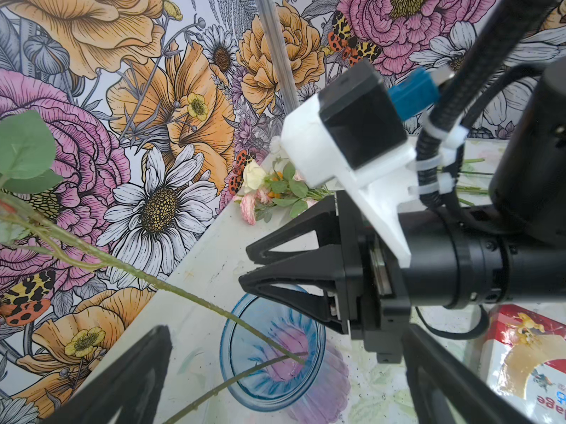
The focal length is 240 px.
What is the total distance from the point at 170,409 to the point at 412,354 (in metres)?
0.483

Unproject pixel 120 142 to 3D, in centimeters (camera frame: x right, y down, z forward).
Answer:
(-32.6, -13.1, 48.0)

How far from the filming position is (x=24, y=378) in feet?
1.456

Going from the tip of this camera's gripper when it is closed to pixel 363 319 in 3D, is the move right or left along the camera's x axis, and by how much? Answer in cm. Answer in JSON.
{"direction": "right", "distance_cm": 4.7}

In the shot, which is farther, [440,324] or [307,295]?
[440,324]

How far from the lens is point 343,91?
8.8cm

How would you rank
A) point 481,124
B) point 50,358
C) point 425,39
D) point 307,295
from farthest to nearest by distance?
point 481,124, point 425,39, point 50,358, point 307,295

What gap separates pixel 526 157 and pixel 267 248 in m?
0.153

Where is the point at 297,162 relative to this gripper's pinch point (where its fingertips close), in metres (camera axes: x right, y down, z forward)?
(0.006, -0.068, 0.007)

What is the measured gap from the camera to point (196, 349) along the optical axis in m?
0.469

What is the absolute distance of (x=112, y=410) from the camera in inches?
2.55

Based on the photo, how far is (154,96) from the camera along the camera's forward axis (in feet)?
1.672

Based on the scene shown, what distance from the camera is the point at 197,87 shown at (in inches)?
22.97

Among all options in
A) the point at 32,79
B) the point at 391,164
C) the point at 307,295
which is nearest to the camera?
the point at 391,164

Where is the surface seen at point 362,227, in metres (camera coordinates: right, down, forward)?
(0.050, 0.009, 0.149)

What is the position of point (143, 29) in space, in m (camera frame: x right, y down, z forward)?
(-0.277, -0.339, 0.467)

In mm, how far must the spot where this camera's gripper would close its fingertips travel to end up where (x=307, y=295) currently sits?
81

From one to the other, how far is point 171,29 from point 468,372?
2.201ft

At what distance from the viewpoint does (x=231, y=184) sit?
0.740 meters

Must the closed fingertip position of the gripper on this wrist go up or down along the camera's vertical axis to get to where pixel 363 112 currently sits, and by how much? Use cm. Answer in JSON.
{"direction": "up", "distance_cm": 8.4}

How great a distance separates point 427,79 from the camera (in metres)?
0.098

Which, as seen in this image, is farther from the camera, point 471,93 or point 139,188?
point 139,188

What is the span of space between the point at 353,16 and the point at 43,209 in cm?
77.4

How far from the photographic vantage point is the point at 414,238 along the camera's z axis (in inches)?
5.52

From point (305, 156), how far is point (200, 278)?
0.541 metres

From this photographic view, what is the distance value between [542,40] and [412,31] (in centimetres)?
24.5

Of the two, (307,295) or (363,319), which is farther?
(307,295)
